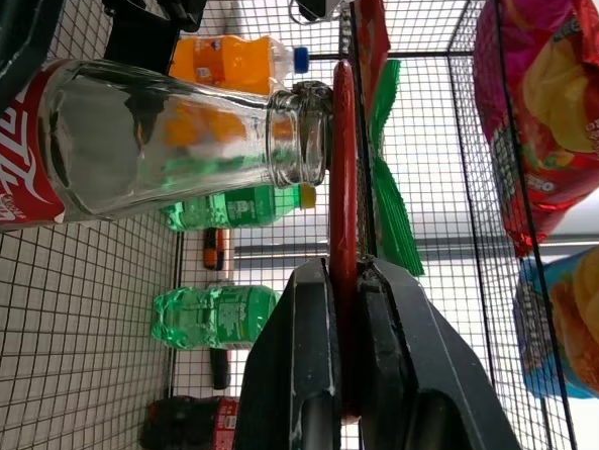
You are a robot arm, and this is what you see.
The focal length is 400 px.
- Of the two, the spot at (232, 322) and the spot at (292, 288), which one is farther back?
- the spot at (232, 322)
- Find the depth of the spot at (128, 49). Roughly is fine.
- ~16 centimeters
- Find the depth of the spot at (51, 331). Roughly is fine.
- ~23 centimeters
